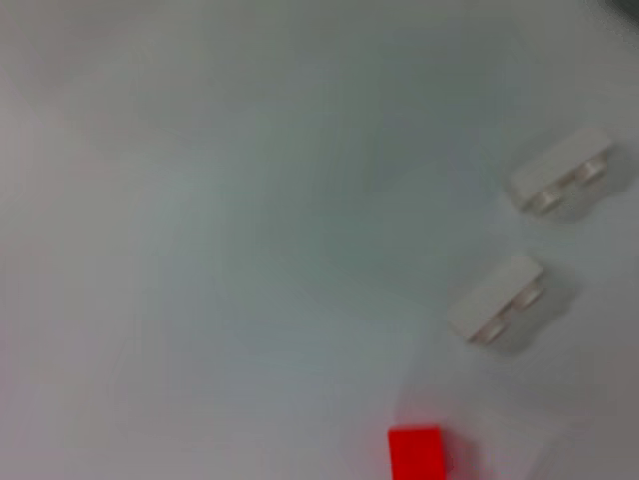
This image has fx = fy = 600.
closer to camera: point column 79, row 61 or point column 409, row 363? Tell me briefly.
I'd say point column 409, row 363.

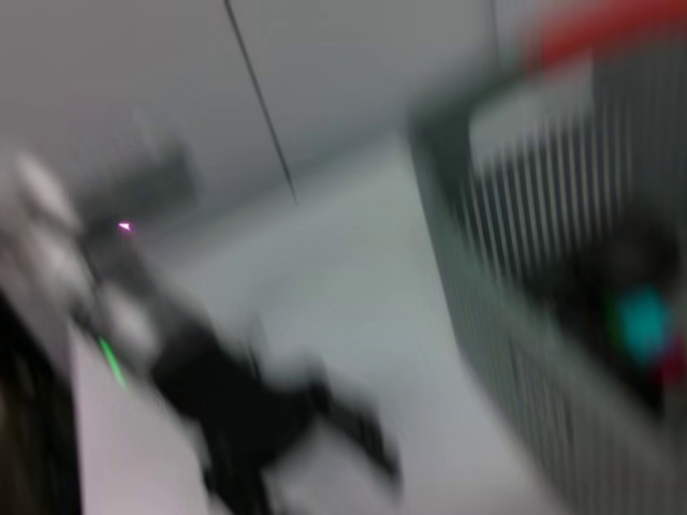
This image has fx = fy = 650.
closer to camera: point column 336, row 202 or point column 490, row 444? Tell me briefly.
I'd say point column 490, row 444.

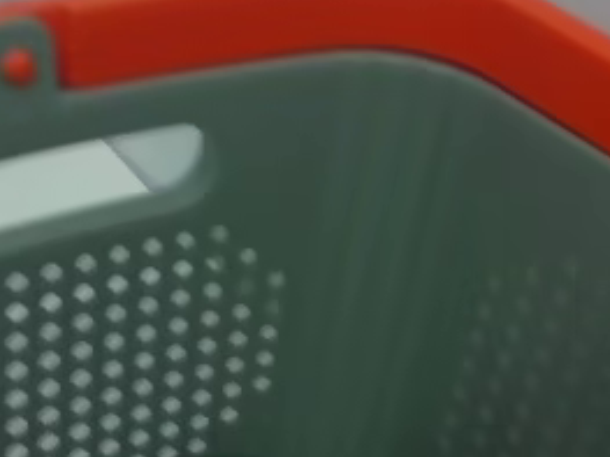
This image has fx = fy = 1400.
closer to camera: point column 571, row 390 or point column 93, row 182? Tell me briefly.
I'd say point column 571, row 390.

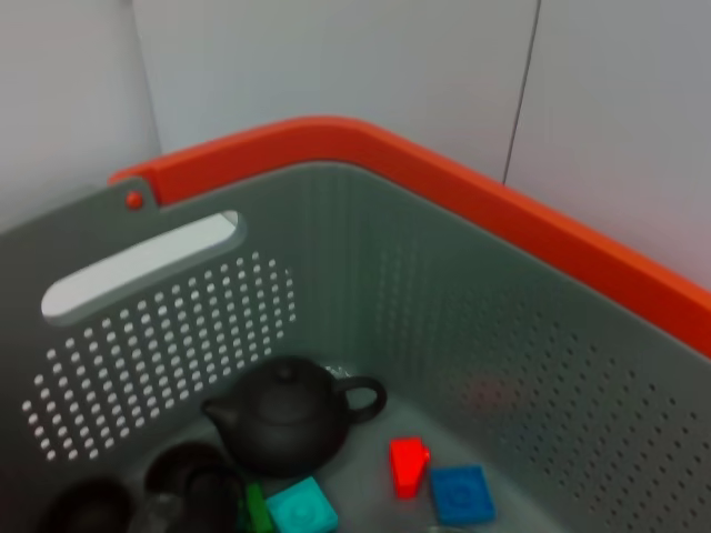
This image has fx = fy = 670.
closer to camera: point column 687, row 126 or point column 214, row 458? Tell me briefly.
I'd say point column 687, row 126.

